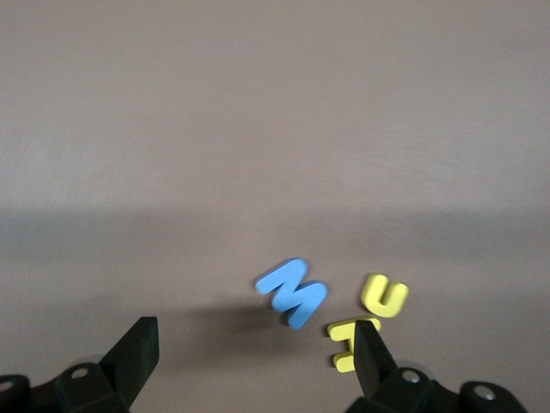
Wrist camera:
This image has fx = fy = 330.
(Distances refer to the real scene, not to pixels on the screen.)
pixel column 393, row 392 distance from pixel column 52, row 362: 20 cm.
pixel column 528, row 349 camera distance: 22 cm.
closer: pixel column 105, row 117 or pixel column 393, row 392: Pixel column 393, row 392.
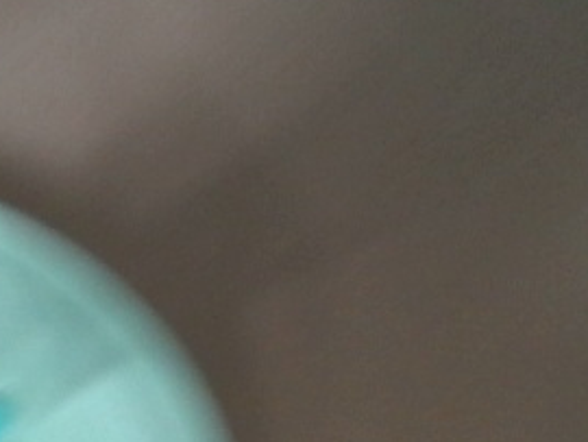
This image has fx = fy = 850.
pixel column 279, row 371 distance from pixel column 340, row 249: 4 cm.
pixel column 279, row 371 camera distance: 22 cm.
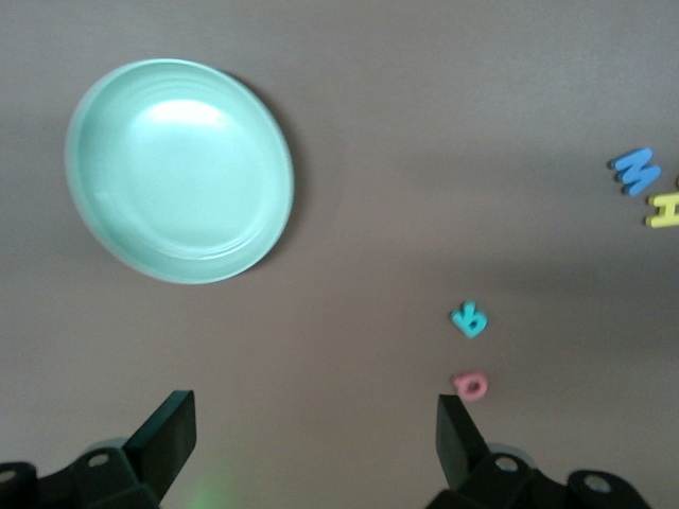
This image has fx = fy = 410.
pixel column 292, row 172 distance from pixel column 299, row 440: 32 cm.
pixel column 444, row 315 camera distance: 43 cm.
